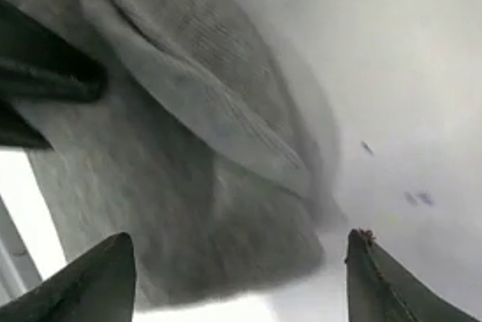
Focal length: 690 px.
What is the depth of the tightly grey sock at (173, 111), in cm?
15.6
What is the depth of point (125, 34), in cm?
15.0
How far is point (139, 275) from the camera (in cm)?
15.9
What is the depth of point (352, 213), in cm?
16.6
